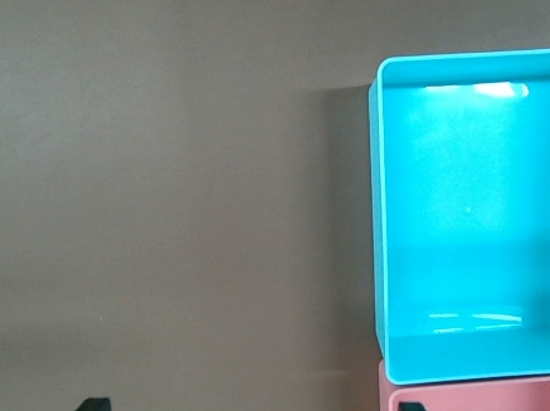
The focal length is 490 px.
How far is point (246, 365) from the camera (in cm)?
58.9
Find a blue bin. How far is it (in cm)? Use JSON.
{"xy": [502, 146], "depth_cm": 55.4}
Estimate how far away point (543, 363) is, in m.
0.51
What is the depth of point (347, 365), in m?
0.59
